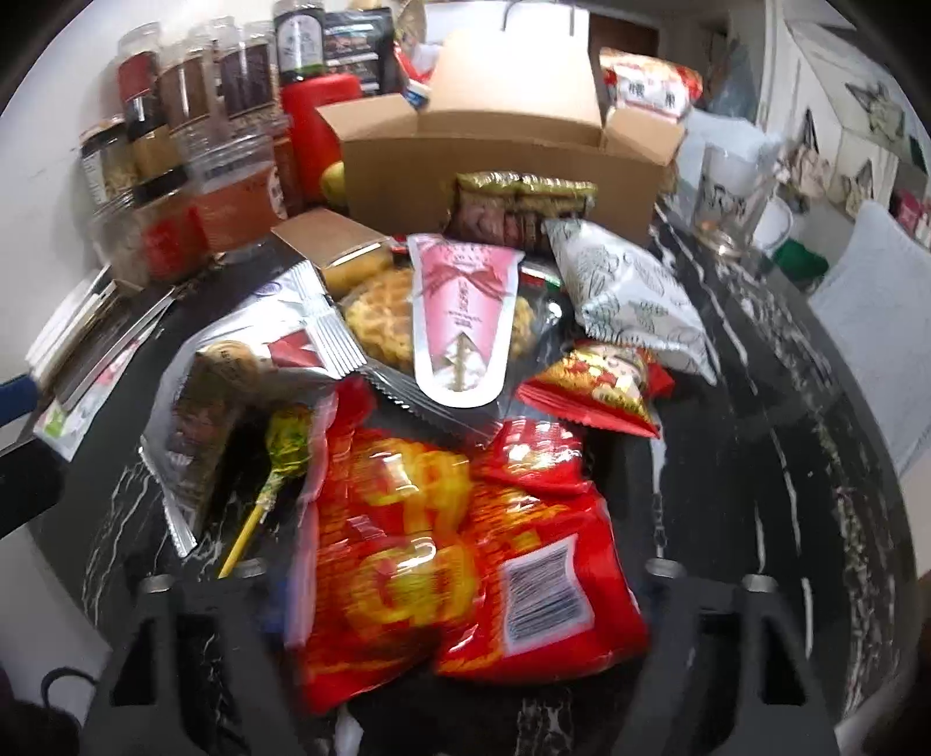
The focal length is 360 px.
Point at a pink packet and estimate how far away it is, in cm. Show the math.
Position in the image: (464, 284)
Endpoints: (413, 316), (510, 330)
Size in the image = sqrt((510 - 413)^2 + (330 - 316)^2) = 98 px
Actual size: about 3.7 cm
Distance = focal length * actual size / size in the image = 360 * 3.7 / 98 = 13.6 cm
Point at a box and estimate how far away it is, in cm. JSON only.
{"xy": [512, 103], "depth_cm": 33.7}
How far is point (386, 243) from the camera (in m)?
0.185
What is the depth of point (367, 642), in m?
0.069
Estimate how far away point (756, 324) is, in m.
0.205
